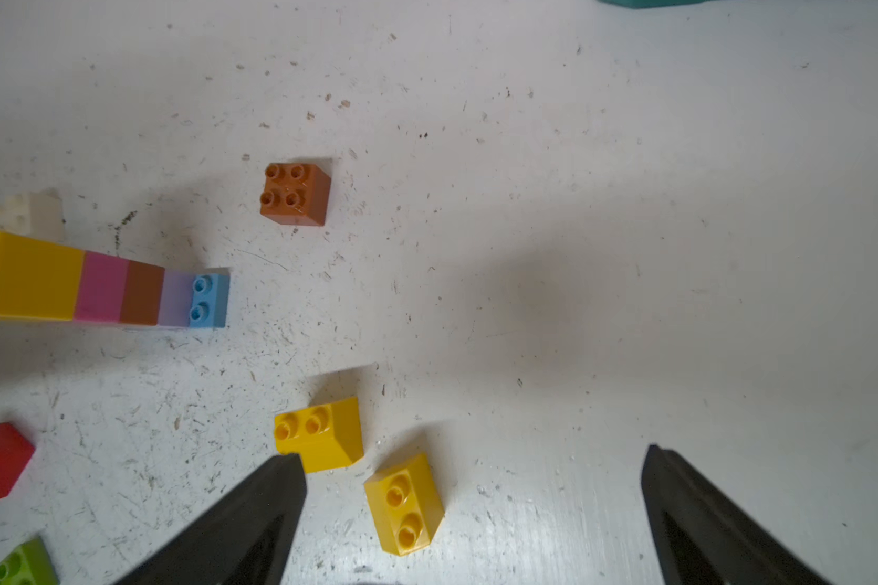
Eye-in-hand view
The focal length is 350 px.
- the yellow sloped plastic brick at [316, 433] camera distance: 17.3 cm.
- the yellow sloped plastic brick at [316, 433] offset from gripper (L/R): Left by 7.4 cm.
